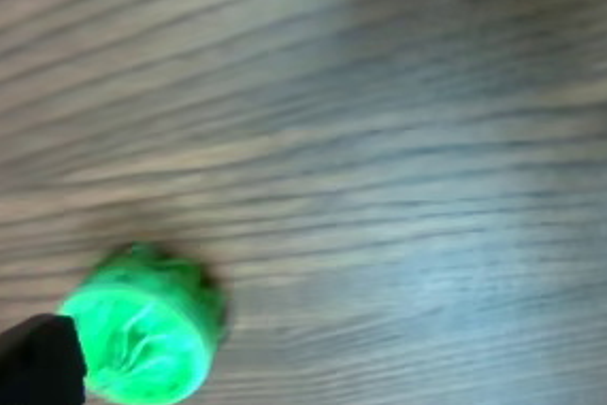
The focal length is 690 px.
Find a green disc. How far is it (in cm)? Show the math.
Pixel: (141, 308)
Opposite edges: (90, 276), (198, 384)
Apparent span = √((198 − 90)² + (384 − 276)²) = 153 px
Physical span ≈ 5.0 cm
Depth = focal length × physical span ÷ apparent span = 690 × 5.0 ÷ 153 = 22.5 cm
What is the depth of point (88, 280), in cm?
22.3
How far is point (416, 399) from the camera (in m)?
0.250
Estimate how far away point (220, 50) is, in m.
0.202
